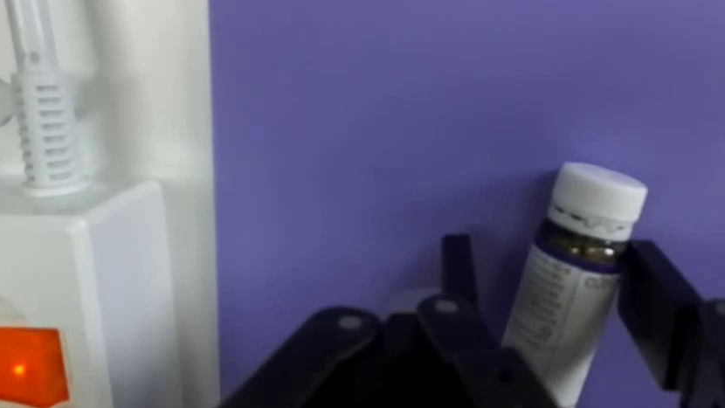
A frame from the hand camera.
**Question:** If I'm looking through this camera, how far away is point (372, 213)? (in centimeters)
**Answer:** 17.8 centimeters

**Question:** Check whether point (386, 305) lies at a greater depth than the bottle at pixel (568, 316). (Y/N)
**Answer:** Y

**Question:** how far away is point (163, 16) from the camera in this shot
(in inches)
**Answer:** 6.8 inches

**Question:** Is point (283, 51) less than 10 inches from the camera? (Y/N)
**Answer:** Y

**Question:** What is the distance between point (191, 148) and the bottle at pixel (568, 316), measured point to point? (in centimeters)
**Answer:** 10.9 centimeters

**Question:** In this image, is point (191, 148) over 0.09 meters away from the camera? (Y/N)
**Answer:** Y

